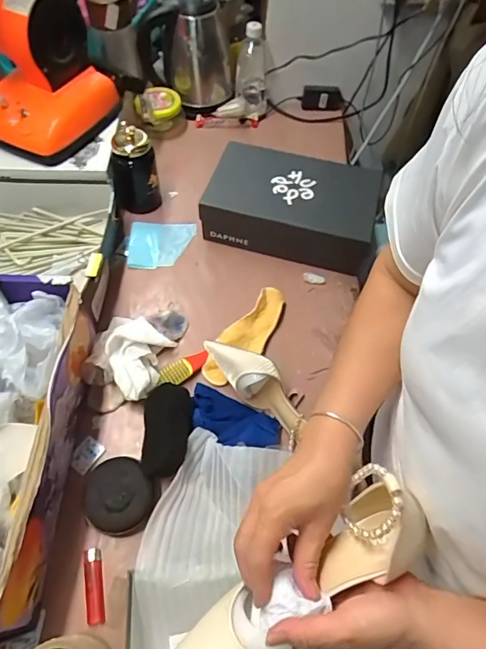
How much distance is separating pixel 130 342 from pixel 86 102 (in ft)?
1.616

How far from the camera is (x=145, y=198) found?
2.641 feet

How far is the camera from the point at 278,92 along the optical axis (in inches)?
39.23

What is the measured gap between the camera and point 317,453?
0.369 m

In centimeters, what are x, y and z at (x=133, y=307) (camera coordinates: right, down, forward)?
(-18.9, -2.9, 72.1)

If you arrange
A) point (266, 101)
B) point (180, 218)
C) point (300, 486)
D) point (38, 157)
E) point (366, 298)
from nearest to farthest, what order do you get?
point (300, 486) → point (366, 298) → point (38, 157) → point (180, 218) → point (266, 101)

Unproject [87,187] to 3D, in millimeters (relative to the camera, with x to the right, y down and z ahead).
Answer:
(-278, -244, 750)

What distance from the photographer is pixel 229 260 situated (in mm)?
781

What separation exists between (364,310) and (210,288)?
370 millimetres

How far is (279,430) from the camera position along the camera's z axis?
605 mm

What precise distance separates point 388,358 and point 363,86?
791 mm

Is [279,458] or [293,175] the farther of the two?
[293,175]

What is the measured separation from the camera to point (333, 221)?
2.344 ft

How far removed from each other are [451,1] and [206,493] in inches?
37.95

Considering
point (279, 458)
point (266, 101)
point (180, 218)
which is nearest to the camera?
point (279, 458)

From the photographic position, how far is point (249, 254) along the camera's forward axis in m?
0.784

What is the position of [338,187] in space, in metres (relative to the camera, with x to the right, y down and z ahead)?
(0.169, -0.242, 0.749)

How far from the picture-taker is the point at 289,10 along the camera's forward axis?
0.872 meters

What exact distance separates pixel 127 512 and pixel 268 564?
0.264 meters

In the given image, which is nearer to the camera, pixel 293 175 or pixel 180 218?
pixel 293 175

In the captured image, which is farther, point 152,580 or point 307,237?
point 307,237

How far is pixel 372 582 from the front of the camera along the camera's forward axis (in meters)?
0.340
